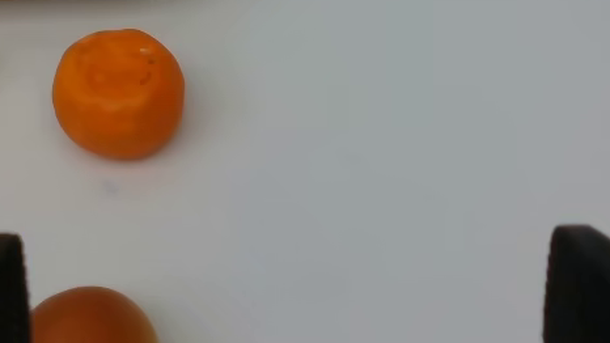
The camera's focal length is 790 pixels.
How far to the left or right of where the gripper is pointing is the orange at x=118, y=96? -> For the orange at x=118, y=96: 8.1 cm to the left.
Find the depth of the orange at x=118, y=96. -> I'd say 41.9 cm.
